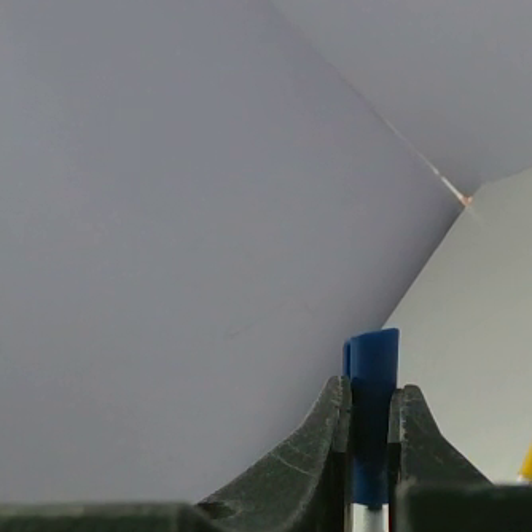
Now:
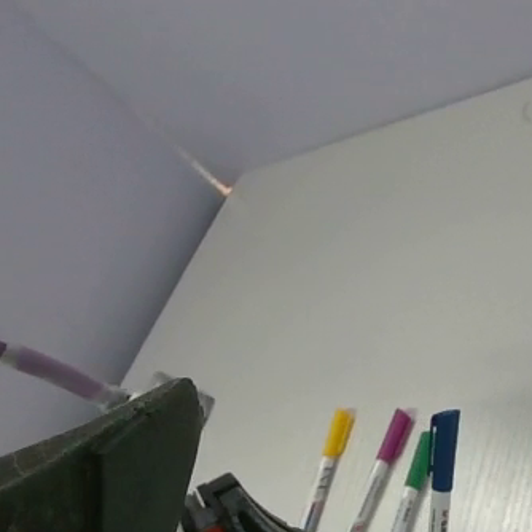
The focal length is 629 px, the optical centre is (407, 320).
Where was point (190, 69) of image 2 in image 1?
[438, 82]
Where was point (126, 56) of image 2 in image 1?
[383, 73]
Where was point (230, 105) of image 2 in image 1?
[473, 116]
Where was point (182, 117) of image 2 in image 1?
[428, 129]
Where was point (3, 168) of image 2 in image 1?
[273, 175]
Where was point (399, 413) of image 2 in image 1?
out of view
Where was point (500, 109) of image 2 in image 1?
out of view
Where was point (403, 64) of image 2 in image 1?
out of view
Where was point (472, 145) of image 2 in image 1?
out of view
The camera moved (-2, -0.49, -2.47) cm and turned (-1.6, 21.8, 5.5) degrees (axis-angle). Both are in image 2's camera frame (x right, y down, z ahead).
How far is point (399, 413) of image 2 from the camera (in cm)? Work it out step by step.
Same point in image 1: out of view, so can't triangulate
Estimated depth: about 46.5 cm
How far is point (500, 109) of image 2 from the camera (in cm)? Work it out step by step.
Same point in image 1: out of view, so can't triangulate
Estimated depth: about 64.1 cm
